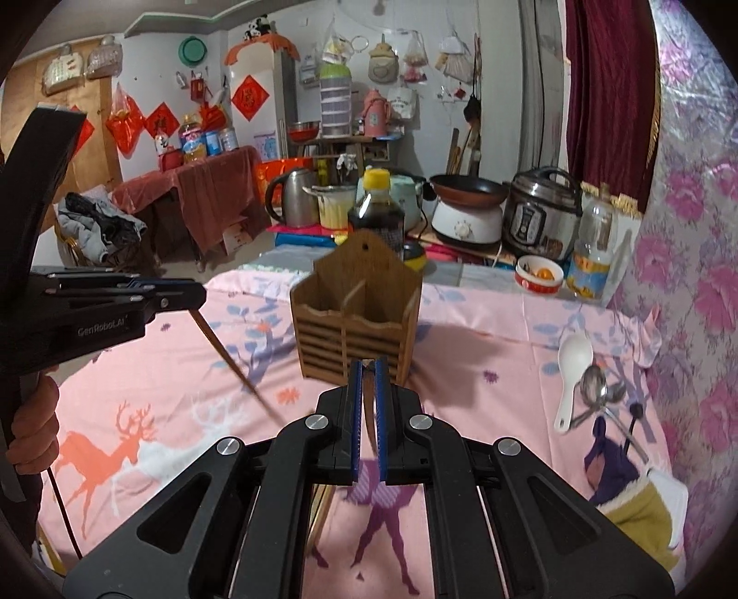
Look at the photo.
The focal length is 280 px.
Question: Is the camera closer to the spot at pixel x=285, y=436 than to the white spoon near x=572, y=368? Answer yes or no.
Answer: yes

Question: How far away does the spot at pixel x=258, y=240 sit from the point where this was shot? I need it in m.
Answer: 2.138 m

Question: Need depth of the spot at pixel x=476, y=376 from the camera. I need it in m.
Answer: 0.375 m

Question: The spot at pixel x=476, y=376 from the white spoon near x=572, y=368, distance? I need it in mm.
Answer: 169 mm

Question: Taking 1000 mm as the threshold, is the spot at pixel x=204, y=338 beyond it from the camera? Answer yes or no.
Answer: no

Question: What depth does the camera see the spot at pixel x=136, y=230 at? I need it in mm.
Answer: 1287 mm

